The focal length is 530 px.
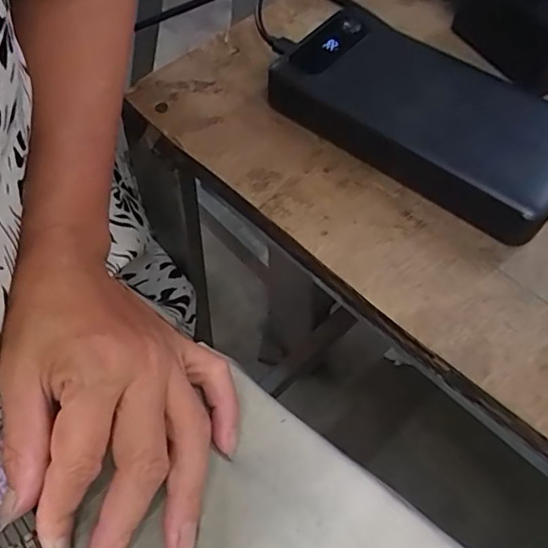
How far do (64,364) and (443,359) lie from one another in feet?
0.50

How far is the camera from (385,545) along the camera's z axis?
21.8cm

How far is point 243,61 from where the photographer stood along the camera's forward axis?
0.33 metres

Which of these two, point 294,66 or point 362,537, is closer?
point 362,537

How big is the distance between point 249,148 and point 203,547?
7.63 inches

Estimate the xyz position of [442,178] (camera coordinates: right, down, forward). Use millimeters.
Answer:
(77, -44, 257)

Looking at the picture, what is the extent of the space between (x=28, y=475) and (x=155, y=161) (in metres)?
0.19

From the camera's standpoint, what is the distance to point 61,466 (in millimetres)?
188

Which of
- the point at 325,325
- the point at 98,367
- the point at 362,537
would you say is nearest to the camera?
the point at 98,367

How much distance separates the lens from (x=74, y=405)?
189mm

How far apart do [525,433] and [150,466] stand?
0.15 metres

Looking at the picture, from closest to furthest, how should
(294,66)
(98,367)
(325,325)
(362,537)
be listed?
1. (98,367)
2. (362,537)
3. (294,66)
4. (325,325)

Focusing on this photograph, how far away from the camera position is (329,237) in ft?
0.85

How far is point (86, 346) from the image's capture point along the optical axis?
19.3 cm

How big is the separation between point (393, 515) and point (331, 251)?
116 mm

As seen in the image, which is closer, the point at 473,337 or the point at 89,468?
the point at 89,468

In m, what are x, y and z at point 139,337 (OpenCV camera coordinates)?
(-0.054, 0.025, 0.209)

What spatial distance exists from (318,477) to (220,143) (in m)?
0.18

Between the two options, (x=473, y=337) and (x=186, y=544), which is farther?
(x=473, y=337)

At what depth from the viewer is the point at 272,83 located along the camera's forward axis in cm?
29.4

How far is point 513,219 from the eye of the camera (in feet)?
0.81

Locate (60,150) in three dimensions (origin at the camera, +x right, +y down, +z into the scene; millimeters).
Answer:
(-102, -59, 245)

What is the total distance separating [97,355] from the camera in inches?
7.55
